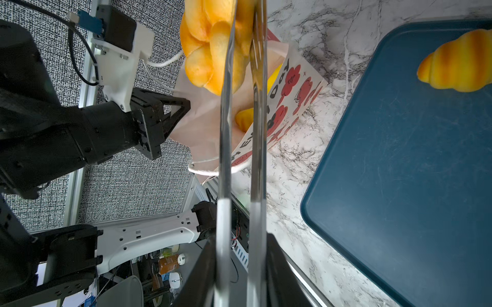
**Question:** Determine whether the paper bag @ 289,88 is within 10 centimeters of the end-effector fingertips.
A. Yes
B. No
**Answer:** B

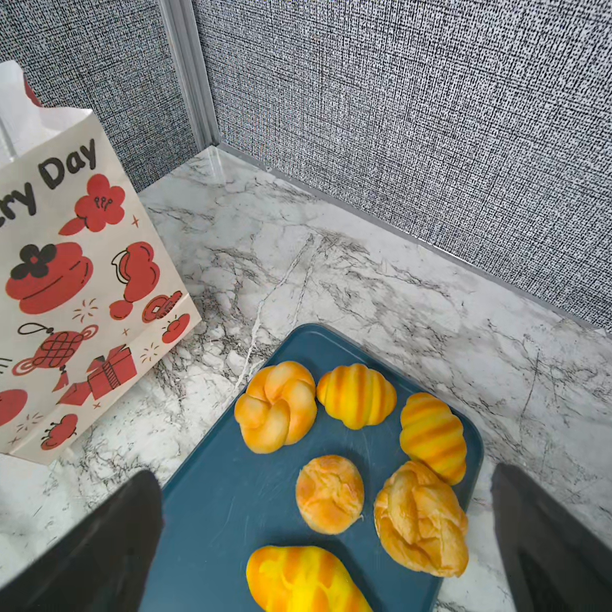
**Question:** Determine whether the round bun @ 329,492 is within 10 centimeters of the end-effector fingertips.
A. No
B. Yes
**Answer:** A

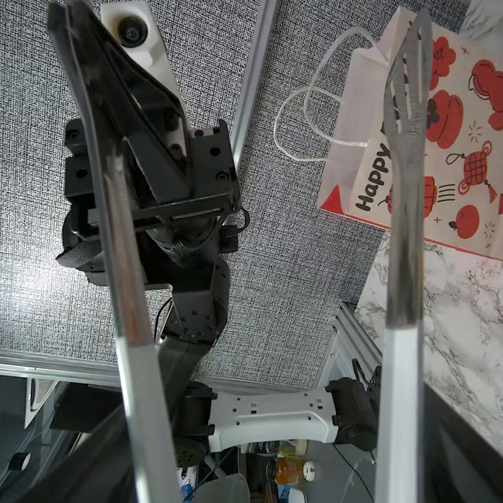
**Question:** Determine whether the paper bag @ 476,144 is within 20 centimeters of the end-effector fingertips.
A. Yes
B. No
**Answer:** B

